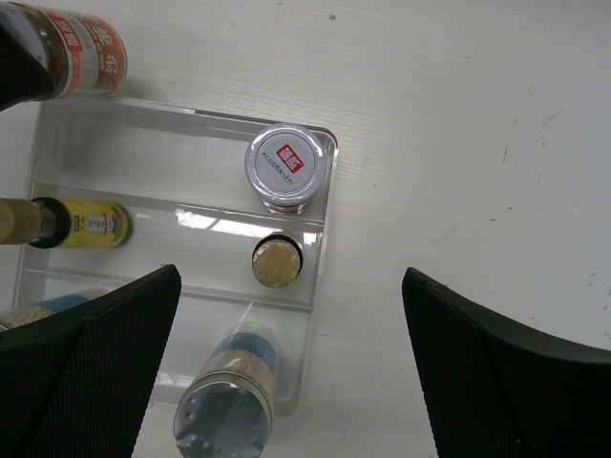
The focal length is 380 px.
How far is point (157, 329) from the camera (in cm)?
12.8
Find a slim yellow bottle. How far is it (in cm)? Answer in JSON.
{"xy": [43, 221], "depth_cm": 24.4}
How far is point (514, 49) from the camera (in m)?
0.39
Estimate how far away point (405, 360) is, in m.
0.38
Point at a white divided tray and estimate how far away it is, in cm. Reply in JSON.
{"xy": [166, 161], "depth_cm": 36.9}
